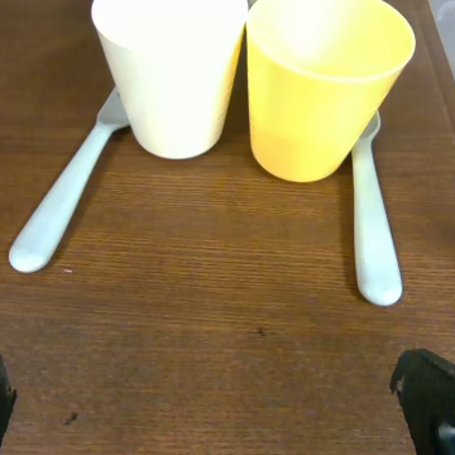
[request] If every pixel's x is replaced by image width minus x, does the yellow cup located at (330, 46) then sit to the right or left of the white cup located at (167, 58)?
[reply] Left
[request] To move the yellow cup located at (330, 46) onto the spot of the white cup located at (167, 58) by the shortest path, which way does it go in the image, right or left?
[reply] Left
